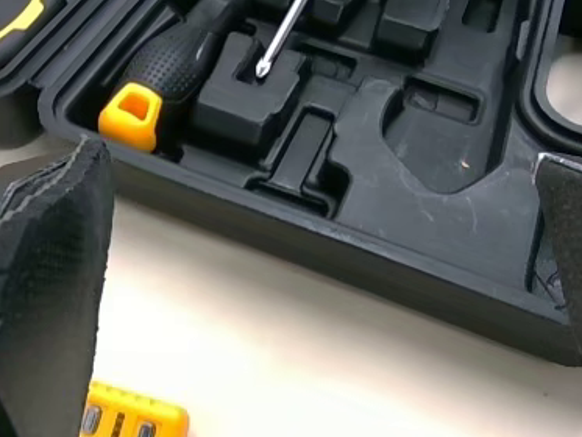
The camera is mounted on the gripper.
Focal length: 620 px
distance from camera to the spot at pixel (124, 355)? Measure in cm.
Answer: Roughly 18.8 cm
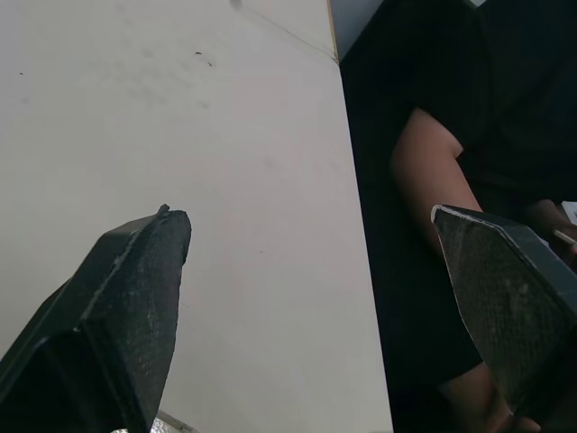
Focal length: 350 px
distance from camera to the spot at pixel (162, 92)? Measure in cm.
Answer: Roughly 23.7 cm
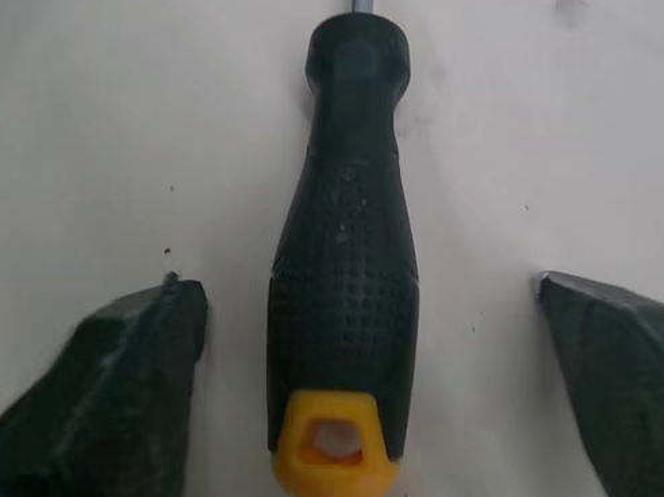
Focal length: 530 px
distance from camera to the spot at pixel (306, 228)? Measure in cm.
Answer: Roughly 8.4 cm
